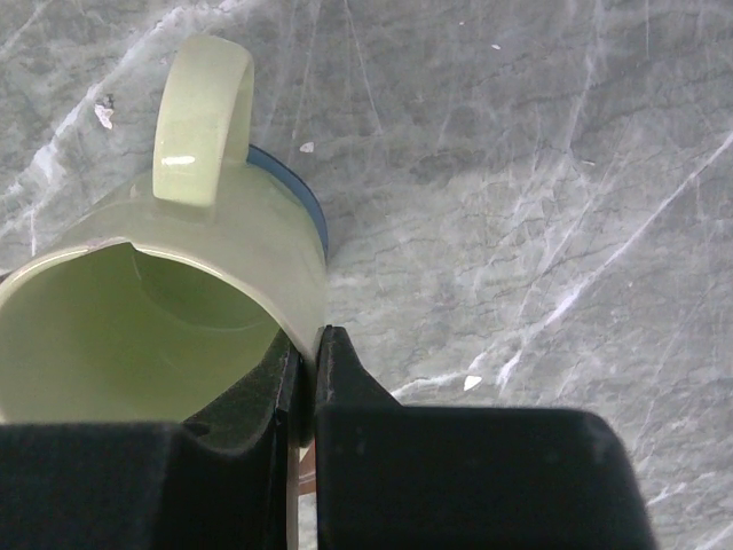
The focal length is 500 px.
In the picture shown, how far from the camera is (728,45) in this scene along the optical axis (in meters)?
0.182

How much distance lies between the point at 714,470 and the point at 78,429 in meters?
0.332

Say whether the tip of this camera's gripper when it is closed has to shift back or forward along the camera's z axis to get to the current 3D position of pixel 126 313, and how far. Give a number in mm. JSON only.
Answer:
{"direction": "forward", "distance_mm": 22}

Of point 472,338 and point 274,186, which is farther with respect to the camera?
point 472,338

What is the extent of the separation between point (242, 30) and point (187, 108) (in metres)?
0.078

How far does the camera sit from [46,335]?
135mm

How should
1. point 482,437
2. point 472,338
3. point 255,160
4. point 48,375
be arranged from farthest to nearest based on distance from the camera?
point 472,338
point 255,160
point 48,375
point 482,437

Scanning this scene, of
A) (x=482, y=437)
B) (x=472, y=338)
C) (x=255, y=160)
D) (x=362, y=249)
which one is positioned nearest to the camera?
(x=482, y=437)

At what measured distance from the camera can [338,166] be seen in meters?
0.192

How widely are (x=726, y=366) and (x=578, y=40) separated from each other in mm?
172

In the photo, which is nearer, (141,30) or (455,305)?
(141,30)

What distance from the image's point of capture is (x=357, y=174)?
19.4 centimetres

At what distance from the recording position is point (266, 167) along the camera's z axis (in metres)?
0.188

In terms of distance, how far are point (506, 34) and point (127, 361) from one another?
0.566 ft

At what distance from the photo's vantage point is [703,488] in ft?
0.925

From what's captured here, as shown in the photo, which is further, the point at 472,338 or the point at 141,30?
the point at 472,338

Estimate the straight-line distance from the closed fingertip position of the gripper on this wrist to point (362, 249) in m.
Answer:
0.067

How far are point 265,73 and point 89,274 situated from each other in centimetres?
9.2

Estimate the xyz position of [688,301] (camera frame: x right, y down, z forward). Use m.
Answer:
(0.143, 0.012, 0.228)

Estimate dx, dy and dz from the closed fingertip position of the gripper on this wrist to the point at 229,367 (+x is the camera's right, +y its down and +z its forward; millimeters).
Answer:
(-36, 17, 35)

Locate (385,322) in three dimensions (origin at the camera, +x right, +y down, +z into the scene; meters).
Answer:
(0.008, 0.021, 0.224)

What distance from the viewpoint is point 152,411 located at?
6.28 inches

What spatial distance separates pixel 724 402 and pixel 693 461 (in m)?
0.039

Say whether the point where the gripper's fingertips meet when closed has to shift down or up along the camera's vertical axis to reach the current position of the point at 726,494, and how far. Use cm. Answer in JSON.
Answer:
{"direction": "down", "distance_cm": 10.3}

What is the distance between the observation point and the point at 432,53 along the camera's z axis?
0.176 meters

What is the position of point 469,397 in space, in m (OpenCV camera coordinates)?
(0.049, 0.059, 0.246)

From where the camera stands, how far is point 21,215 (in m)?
0.194
